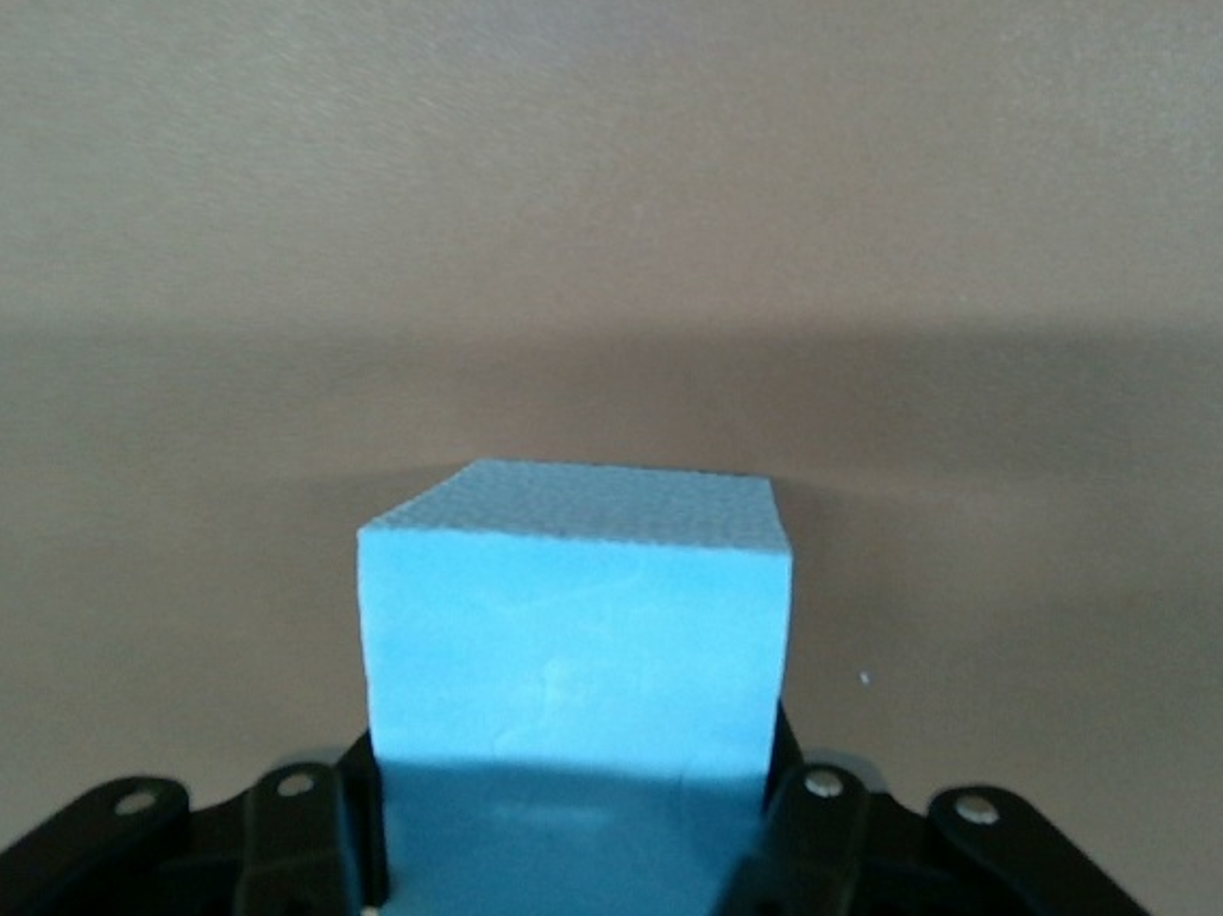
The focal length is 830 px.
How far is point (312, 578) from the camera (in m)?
0.175
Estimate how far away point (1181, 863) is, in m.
0.181
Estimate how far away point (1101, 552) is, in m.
0.167
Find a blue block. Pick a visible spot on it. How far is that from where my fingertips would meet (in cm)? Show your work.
Where the fingertips would meet: pixel (598, 706), depth ≈ 16.4 cm
Blue block: pixel (573, 625), depth ≈ 11.3 cm
Ahead = object depth - fingertip depth = 11.3 - 16.4 = -5.1 cm
Right of the fingertips ≈ 0.0 cm
Down from the fingertips ≈ -3.0 cm
Distance = √(ahead² + right² + down²) = √((-5.1)² + 0.0² + (-3.0)²) = 5.9 cm
